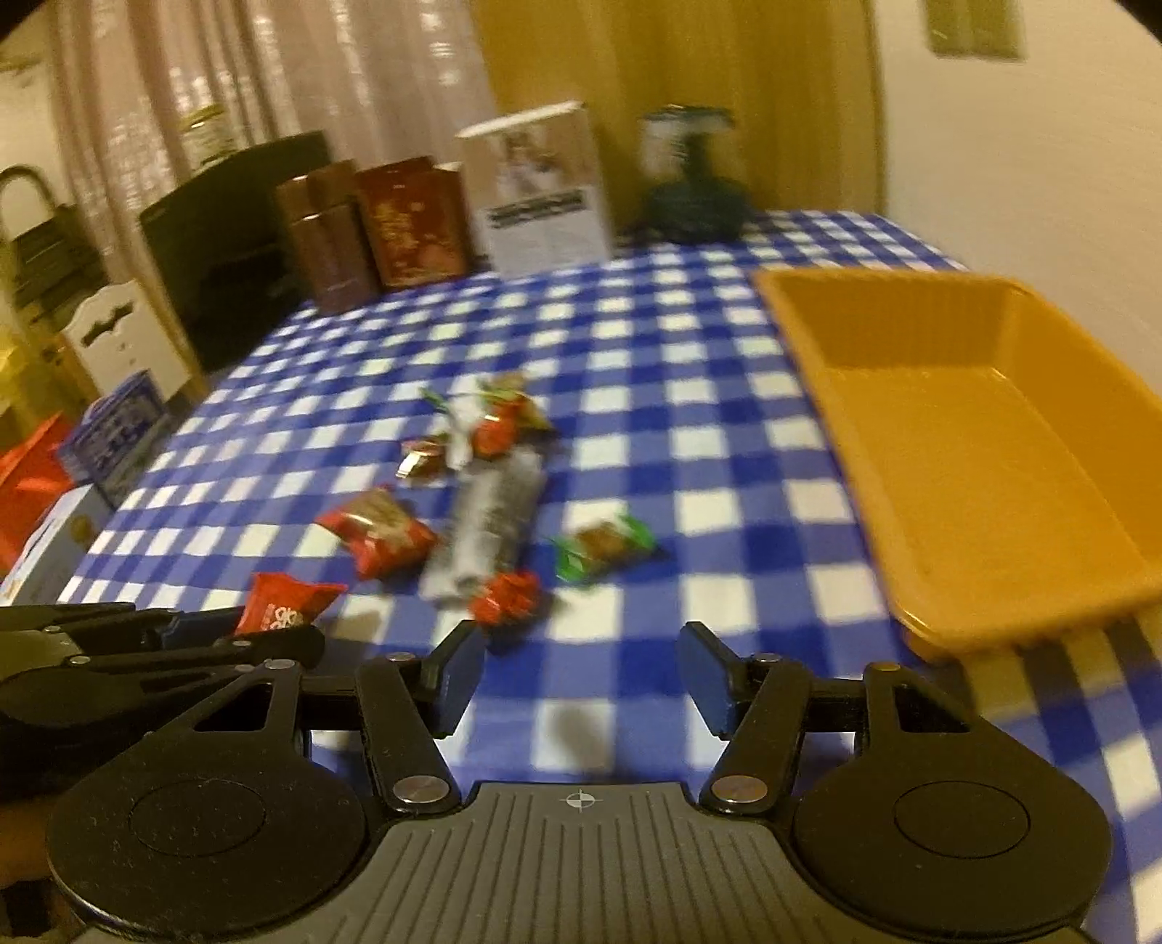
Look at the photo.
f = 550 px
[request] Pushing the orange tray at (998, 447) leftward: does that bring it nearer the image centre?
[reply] Yes.
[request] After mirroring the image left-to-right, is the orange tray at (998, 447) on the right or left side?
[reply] Left.
